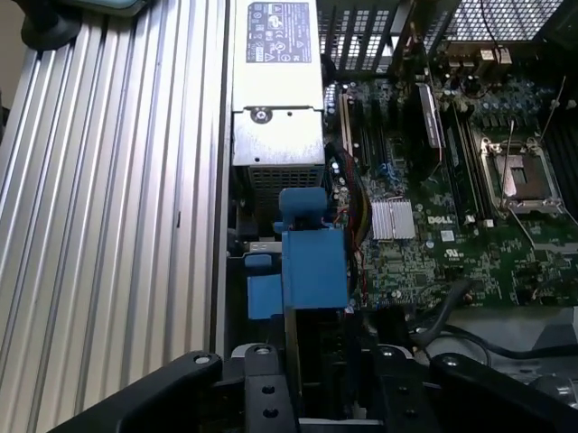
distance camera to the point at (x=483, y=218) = 37.7 centimetres
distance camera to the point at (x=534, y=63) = 44.6 centimetres
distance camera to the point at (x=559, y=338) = 28.7 centimetres
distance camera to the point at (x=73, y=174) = 40.6 centimetres
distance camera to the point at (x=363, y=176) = 40.2 centimetres
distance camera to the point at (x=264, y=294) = 21.9 centimetres
